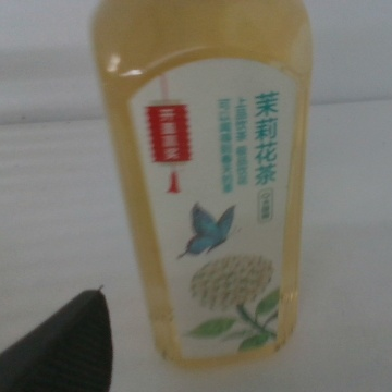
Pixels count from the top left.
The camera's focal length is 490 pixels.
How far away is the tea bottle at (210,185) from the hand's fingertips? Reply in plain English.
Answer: The tea bottle at (210,185) lies roughly 0.044 m from the fingertips.
